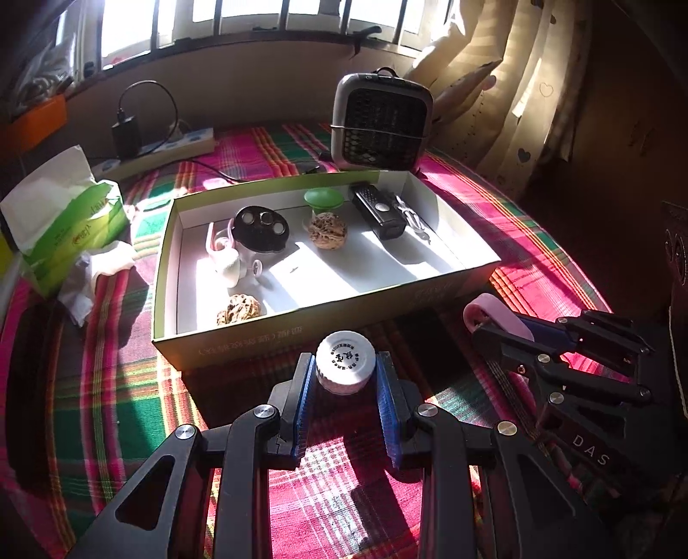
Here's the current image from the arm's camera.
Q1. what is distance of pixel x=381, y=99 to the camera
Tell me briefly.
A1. 240 mm or so.

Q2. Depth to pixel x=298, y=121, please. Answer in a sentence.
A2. The camera is 483 mm from pixel x=298, y=121.

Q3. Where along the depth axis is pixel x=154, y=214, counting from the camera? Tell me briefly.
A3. 226 mm, roughly.

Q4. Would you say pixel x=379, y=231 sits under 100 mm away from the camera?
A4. nope

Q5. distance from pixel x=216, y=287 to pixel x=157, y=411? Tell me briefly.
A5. Around 96 mm.

